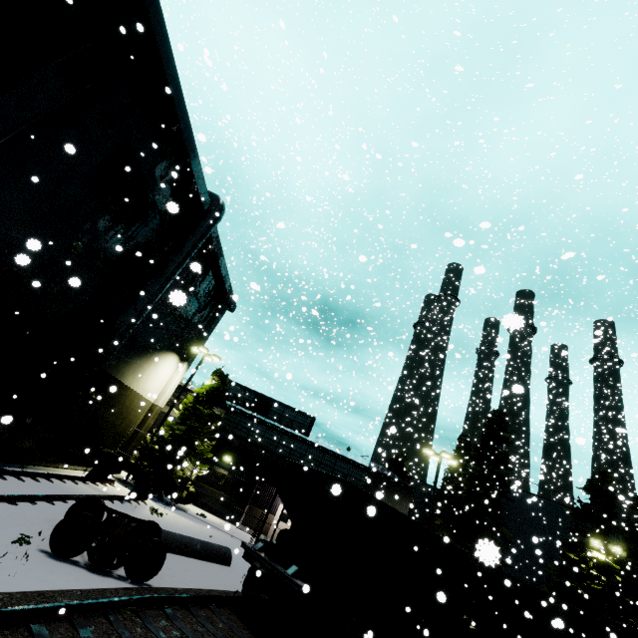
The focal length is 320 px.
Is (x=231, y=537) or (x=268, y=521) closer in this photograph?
(x=231, y=537)

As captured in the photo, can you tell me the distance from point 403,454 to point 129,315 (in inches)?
1540

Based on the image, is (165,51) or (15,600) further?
(165,51)

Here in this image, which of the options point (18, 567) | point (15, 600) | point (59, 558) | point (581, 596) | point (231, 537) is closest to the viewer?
point (15, 600)

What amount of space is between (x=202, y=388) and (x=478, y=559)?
67.5 feet

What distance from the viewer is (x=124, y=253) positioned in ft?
51.7

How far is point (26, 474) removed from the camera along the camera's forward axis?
12312 mm

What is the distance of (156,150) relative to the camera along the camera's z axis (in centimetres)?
1520

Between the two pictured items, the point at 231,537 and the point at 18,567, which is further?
the point at 231,537

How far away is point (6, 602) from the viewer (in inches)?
219

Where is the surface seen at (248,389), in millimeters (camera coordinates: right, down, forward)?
(-7050, 7050, 32000)

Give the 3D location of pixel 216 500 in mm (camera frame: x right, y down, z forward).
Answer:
(-7908, 14080, 24688)

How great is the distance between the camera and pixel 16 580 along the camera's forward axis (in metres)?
6.39

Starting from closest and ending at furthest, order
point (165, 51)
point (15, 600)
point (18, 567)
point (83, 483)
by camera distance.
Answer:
point (15, 600), point (18, 567), point (165, 51), point (83, 483)

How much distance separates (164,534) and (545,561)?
37491 millimetres

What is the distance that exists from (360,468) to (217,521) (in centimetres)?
1159

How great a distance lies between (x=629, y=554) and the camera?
29250 mm

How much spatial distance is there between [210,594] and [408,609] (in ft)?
19.5

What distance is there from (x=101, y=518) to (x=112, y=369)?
10.2 metres

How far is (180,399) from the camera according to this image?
2816 cm

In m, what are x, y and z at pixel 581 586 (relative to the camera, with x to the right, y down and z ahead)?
(21.73, 22.14, 26.39)

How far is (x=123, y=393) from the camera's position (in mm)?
20203

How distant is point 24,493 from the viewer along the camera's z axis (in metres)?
10.7
